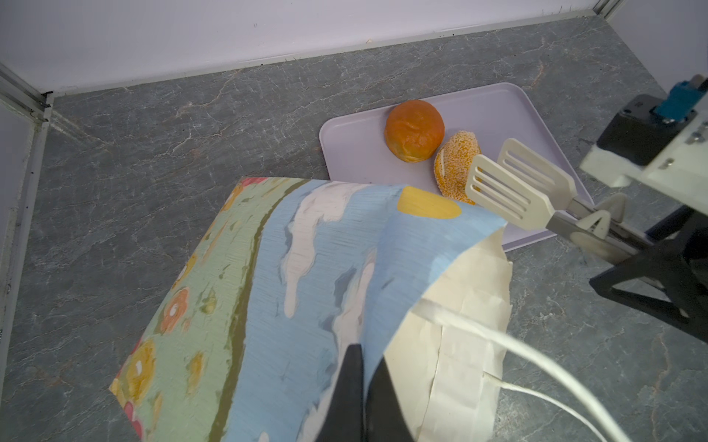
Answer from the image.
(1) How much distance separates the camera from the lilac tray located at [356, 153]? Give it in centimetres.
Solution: 40.1 cm.
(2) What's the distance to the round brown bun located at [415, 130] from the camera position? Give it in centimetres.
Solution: 36.8 cm.
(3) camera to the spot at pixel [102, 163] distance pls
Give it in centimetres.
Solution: 37.9 cm.
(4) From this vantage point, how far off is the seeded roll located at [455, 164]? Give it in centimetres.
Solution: 35.1 cm.
